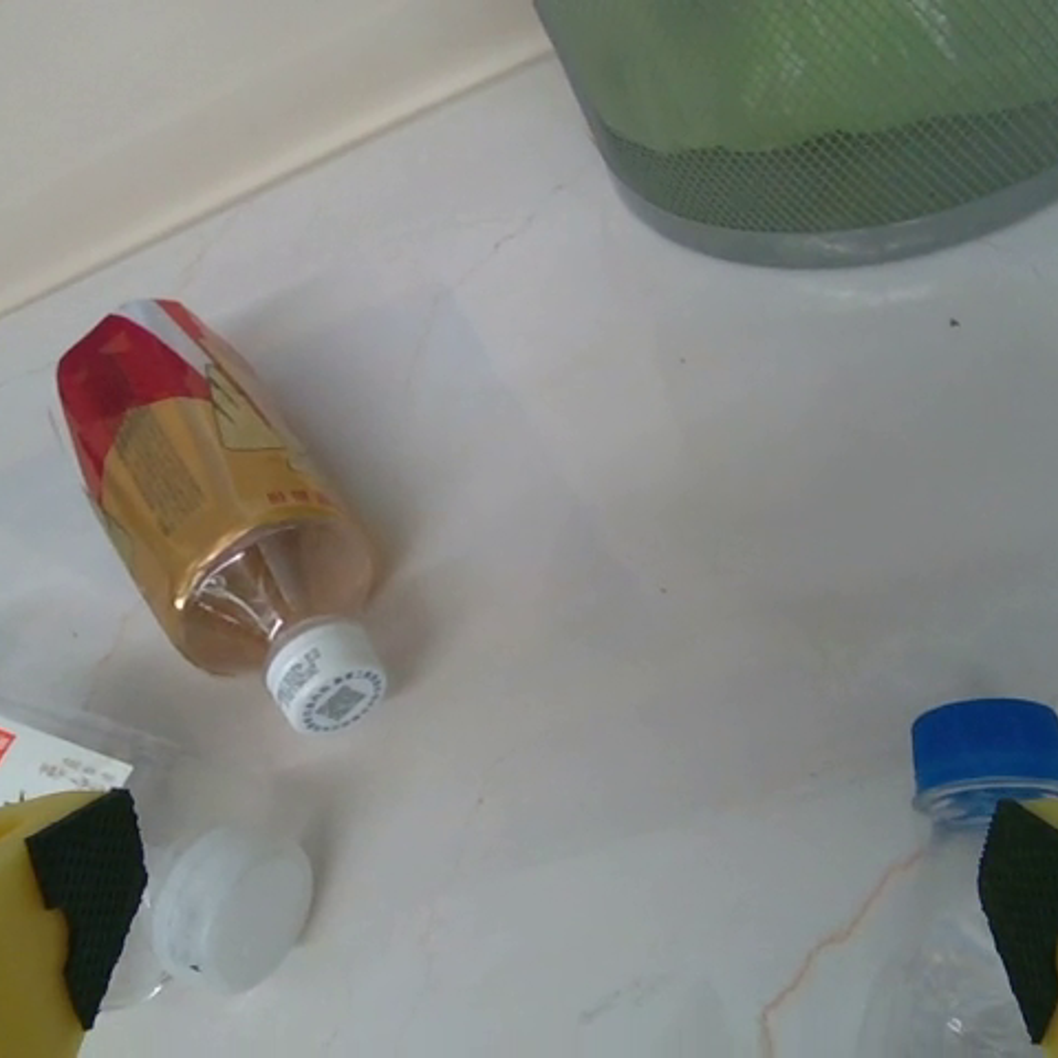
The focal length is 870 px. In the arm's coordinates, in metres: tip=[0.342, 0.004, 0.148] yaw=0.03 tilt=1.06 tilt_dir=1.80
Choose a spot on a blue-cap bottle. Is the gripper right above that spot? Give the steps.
Blue-cap bottle: at (990, 761)
Spot straight below the gripper: (751, 964)
Error right in the picture ~ 0.057 m
Error up in the picture ~ 0.030 m
Picture right, in the arm's axes = (cos(yaw), sin(yaw)) = (cos(0.03), sin(0.03)) = (1.000, 0.030)
Picture up, in the arm's axes = (-sin(yaw), cos(yaw)) = (-0.030, 1.000)
Move = error right * picture right + error up * picture up = 0.057 * (1.000, 0.030) + 0.030 * (-0.030, 1.000) = (0.056, 0.032) m
New position = tip + move = (0.342, 0.004) + (0.056, 0.032) = (0.398, 0.036) m
Length of the move = sqrt(0.056**2 + 0.032**2) = 0.064 m
Lined up (within 0.02 m)? 0.064 >= 0.02, so no
